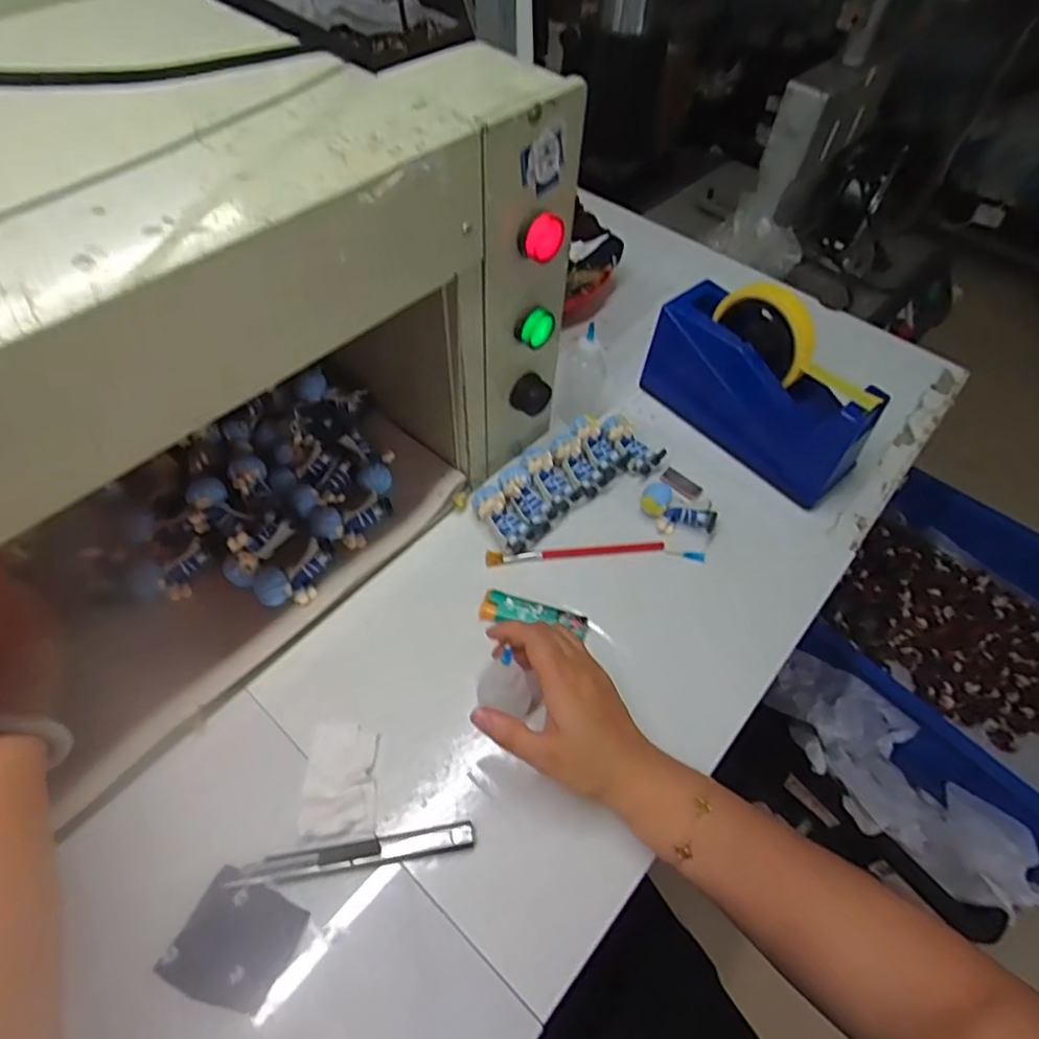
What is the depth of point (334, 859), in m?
0.36
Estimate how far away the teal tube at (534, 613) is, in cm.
45.3
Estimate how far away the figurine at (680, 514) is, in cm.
50.8
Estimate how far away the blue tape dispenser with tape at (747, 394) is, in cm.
53.7
